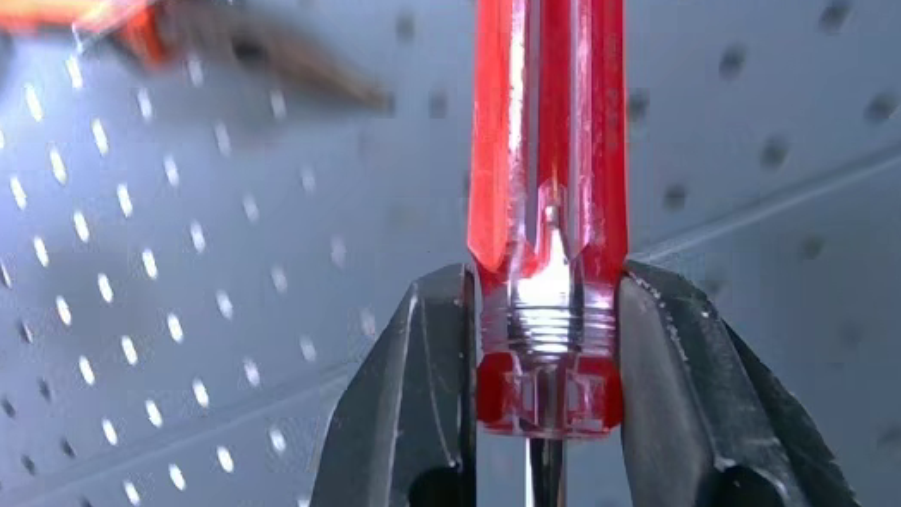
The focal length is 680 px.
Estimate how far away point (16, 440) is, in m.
0.265
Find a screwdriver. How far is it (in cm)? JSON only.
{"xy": [547, 164], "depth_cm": 10.2}
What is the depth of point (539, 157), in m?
0.102
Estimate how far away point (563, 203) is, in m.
0.100
